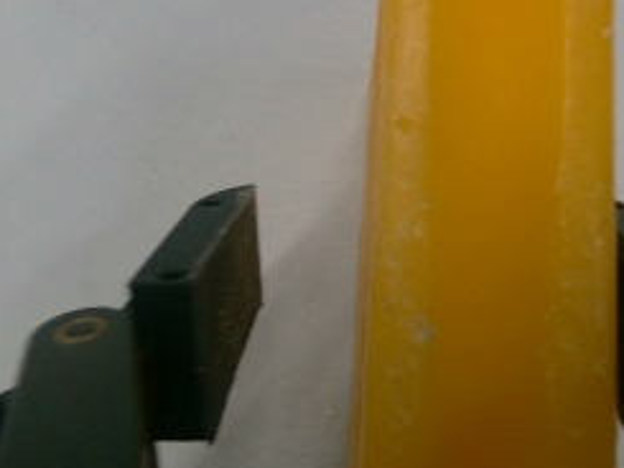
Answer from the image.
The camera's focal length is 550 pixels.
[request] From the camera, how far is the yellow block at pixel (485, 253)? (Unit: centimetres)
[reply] 5.6
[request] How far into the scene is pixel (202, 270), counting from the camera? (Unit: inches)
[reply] 3.0
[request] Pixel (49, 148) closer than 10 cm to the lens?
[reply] No.
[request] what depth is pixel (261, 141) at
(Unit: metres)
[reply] 0.137
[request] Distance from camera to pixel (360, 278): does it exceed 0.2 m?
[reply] No.
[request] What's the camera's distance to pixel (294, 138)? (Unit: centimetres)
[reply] 13.7
